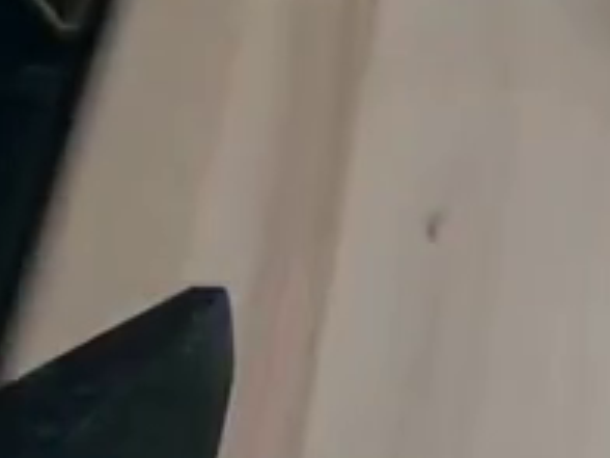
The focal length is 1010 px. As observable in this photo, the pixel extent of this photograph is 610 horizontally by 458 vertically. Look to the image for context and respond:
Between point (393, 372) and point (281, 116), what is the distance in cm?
9.6

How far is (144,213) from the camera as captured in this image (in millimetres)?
342

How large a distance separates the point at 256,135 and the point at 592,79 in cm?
11.4

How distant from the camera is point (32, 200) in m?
0.350

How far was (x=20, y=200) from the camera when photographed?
350 millimetres

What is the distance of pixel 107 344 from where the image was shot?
9.3cm

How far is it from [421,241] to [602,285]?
0.189 feet

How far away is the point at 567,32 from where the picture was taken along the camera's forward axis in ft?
1.100

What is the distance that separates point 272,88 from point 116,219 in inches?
2.63

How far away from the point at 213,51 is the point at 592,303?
15.8cm

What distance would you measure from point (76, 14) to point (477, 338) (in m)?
0.185

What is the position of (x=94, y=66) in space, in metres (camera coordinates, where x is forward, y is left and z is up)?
(0.368, 0.072, 0.057)

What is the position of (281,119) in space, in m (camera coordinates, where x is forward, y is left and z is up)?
(0.344, 0.007, 0.037)

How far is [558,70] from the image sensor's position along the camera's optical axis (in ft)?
1.084

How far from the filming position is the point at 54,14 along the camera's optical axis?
1.216ft

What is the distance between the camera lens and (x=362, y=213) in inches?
12.83

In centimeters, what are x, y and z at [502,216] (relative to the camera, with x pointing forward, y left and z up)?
(31.5, -6.3, 0.4)

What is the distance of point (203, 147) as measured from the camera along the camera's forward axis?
1.138 ft
